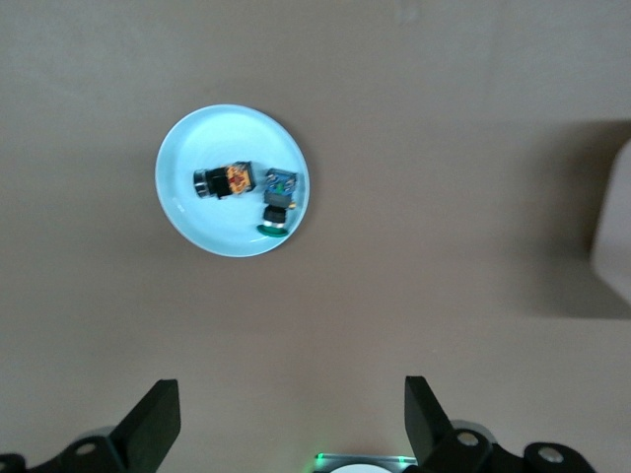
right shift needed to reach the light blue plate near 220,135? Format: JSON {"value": false}
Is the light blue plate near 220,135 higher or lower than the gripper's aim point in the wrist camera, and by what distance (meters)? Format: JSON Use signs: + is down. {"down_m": -0.161}
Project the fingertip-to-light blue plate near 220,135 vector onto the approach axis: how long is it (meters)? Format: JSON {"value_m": 0.303}
